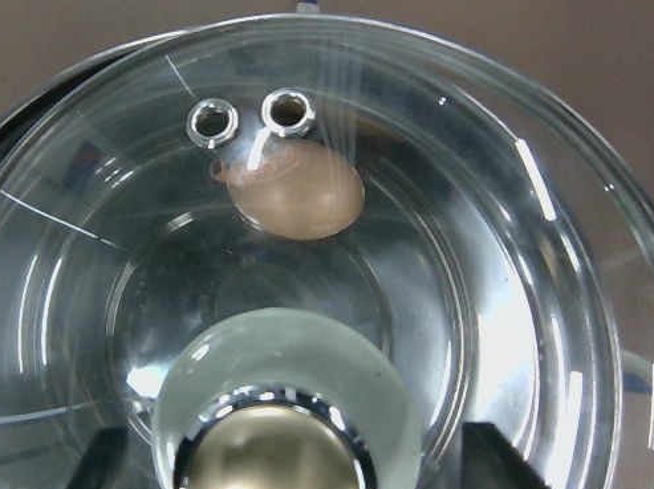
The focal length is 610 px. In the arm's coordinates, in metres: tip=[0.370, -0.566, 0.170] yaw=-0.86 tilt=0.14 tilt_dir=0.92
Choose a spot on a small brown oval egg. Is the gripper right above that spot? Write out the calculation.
Small brown oval egg: pixel (300, 192)
Where the gripper would land: (292, 448)
Offset right in the image: about 0.009 m
Offset up in the image: about 0.074 m
Image right, in the arm's axes = (cos(yaw), sin(yaw)) = (cos(-0.86), sin(-0.86)) = (0.652, -0.758)
Image up, in the arm's axes = (-sin(yaw), cos(yaw)) = (0.758, 0.652)
Move = offset right * image right + offset up * image up = 0.009 * (0.652, -0.758) + 0.074 * (0.758, 0.652) = (0.062, 0.041) m
New position = tip + move = (0.370, -0.566) + (0.062, 0.041) = (0.432, -0.525) m
Distance to move = sqrt(0.062^2 + 0.041^2) = 0.074 m
Lined up (within 0.02 m)? 0.074 >= 0.02, so no
